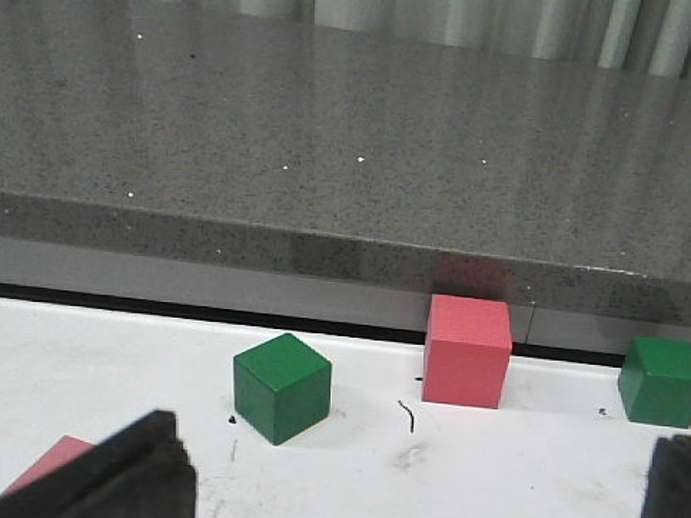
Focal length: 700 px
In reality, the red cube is 2.4in wide.
